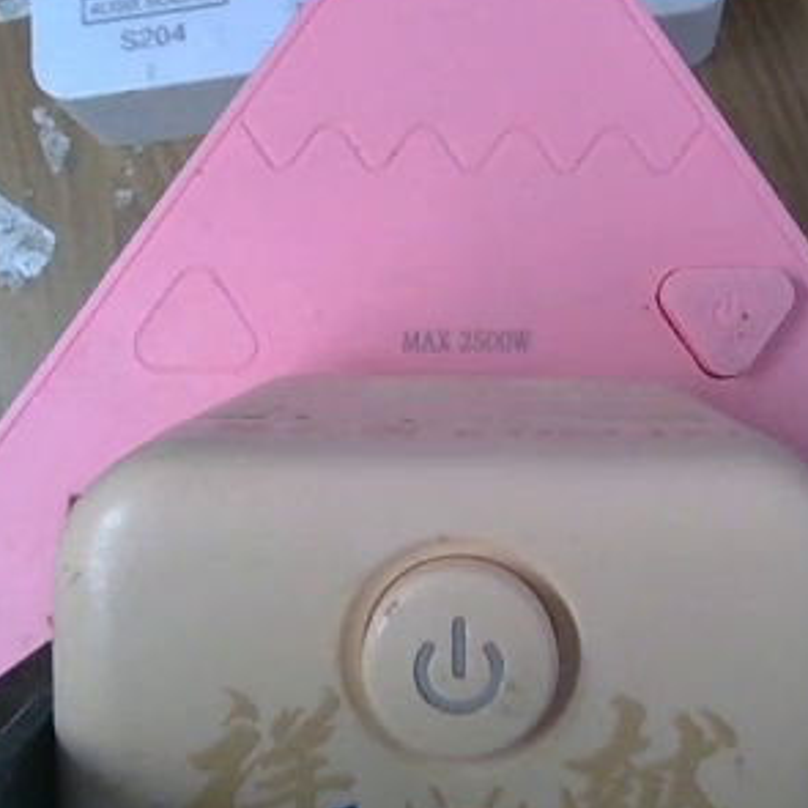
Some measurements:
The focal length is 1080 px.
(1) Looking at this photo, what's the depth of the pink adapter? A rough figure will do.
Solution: 133mm
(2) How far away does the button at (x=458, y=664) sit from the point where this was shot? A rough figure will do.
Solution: 70mm
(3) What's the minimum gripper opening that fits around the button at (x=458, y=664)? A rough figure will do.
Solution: 13mm
